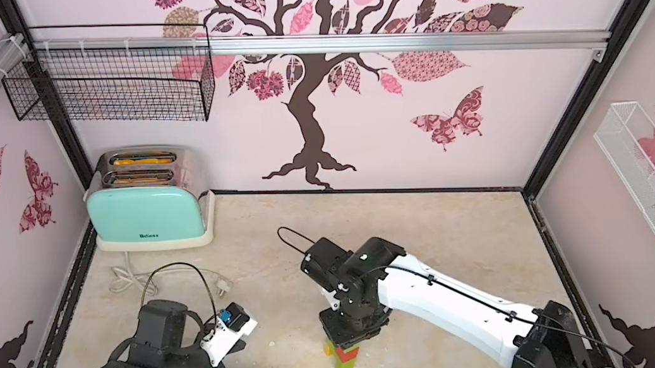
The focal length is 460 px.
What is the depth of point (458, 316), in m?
0.526
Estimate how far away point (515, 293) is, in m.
1.030
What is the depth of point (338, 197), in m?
1.228
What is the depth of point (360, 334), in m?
0.741
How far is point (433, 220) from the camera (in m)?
1.186
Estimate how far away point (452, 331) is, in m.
0.548
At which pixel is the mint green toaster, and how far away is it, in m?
(151, 192), 1.010 m
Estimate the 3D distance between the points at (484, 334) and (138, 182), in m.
0.787
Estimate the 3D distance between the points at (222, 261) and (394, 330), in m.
0.432
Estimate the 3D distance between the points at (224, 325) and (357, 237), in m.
0.559
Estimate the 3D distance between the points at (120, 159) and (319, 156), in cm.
49.0
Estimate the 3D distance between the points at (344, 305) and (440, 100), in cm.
63.4
